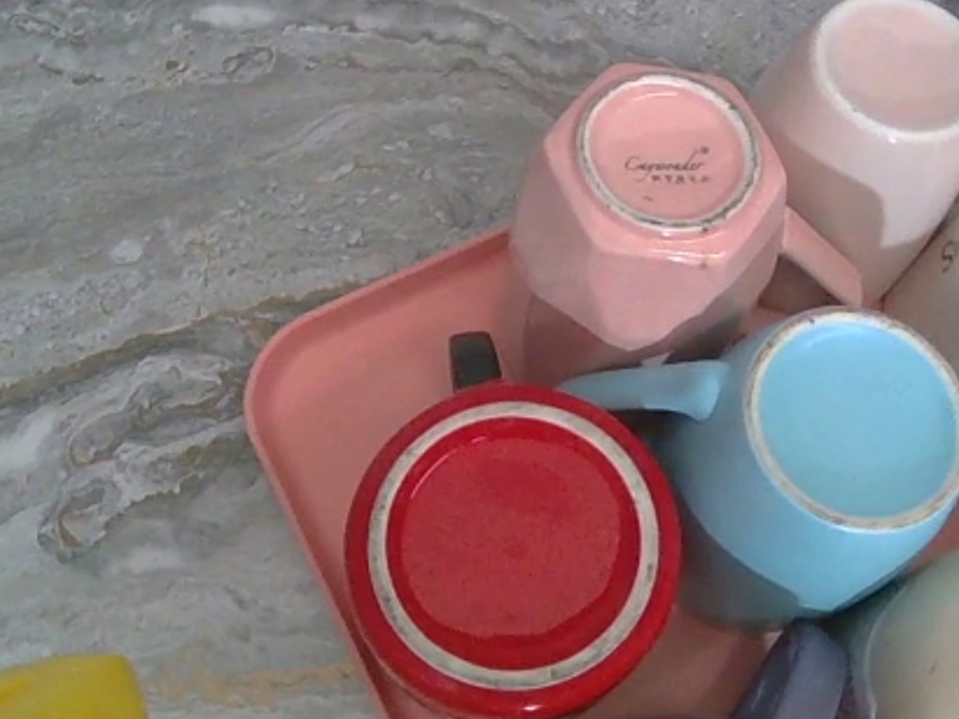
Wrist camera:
1. What horizontal direction, left or right, takes the pink tray at (330, 386) to the red mug at (512, 549) in this picture?
A: left
B: right
B
2. Relative to the light blue mug at (843, 444), how far left/right, up/down and forward/back is the pink tray at (330, 386), using the camera's directions?
A: right: 15.0 centimeters, up: 1.1 centimeters, forward: 10.0 centimeters
B: left: 15.0 centimeters, up: 1.1 centimeters, forward: 10.0 centimeters
B
3. Up or down in the image: which way must the red mug at (512, 549) move to reach the pink tray at (330, 386)?
A: up
B: down
A
